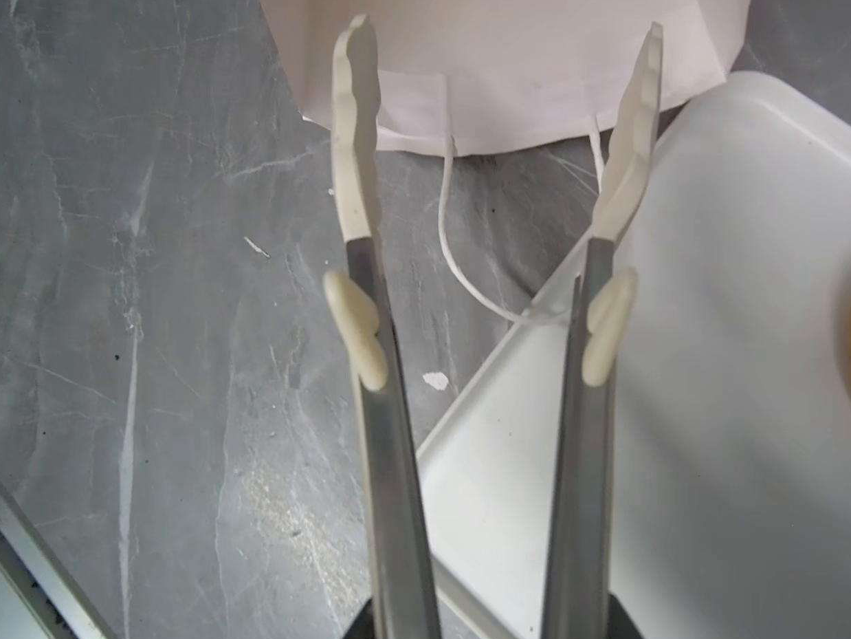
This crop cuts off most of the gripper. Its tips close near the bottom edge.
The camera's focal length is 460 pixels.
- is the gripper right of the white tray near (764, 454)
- No
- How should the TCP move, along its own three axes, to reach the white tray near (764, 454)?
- Right 5.4 inches, then down 2.2 inches, then forward 4.7 inches
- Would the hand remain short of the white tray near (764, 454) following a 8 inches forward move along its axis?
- No
